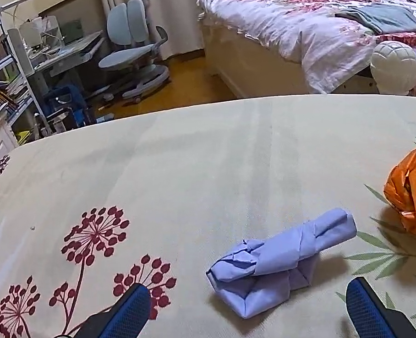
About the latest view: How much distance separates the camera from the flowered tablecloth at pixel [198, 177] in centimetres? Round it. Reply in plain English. 21 cm or so.
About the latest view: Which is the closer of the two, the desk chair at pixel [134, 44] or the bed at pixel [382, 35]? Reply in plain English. The bed, by the look of it.
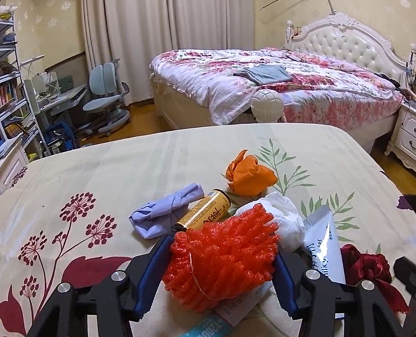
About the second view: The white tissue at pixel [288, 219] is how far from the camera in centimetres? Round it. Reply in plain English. Roughly 13 cm.
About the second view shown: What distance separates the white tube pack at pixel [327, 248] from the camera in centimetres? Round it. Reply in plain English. Around 11 cm.
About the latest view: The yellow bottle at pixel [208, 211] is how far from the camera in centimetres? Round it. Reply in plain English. About 16 cm from the camera.
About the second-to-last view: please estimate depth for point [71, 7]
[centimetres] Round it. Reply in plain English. 210 cm.
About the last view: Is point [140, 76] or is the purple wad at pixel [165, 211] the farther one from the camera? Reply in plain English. The farther one is point [140, 76].
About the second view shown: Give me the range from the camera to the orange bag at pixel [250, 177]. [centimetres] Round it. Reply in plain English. The depth is 17 cm.
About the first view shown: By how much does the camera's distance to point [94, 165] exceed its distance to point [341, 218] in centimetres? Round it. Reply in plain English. My estimate is 14 cm.
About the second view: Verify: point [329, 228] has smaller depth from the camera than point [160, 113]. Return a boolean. True
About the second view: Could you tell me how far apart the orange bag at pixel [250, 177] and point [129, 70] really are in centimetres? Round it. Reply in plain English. I'd say 271 cm.
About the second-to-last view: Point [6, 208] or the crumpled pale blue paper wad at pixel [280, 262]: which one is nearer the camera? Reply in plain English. I'd say the crumpled pale blue paper wad at pixel [280, 262].
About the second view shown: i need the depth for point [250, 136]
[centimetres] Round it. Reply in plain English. Depth: 31 cm.
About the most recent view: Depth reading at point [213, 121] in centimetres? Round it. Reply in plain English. 61 cm or so.
